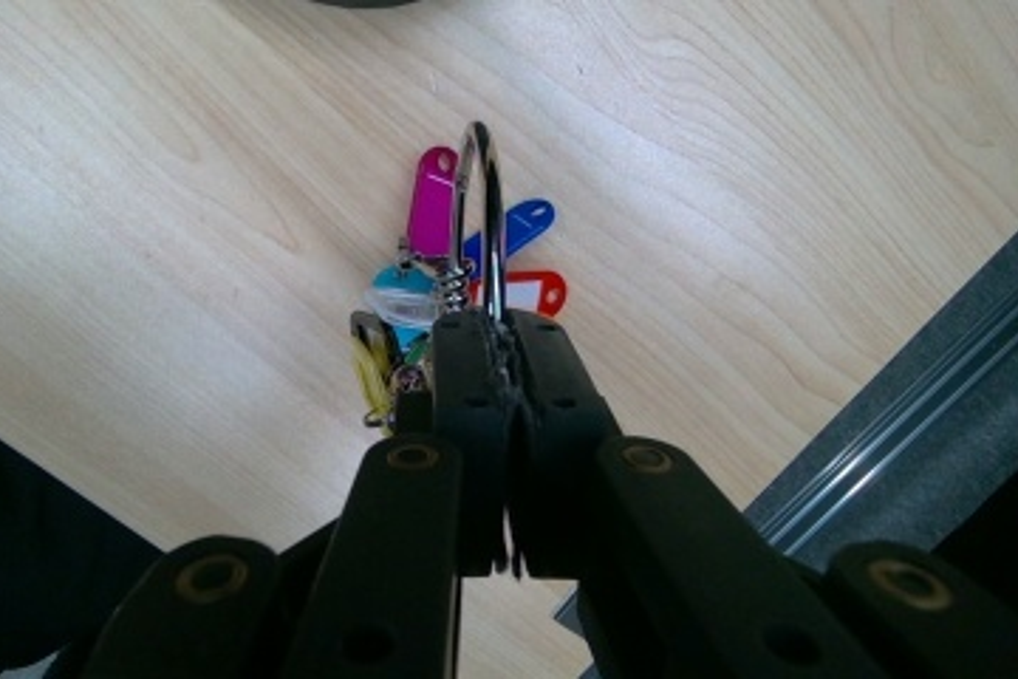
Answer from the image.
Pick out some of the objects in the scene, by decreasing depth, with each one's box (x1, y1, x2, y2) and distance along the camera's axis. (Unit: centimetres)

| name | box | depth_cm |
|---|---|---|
| red key tag | [469, 272, 568, 317] | 25.1 |
| blue key tag | [464, 198, 557, 280] | 24.0 |
| pink key tag | [407, 147, 458, 257] | 23.4 |

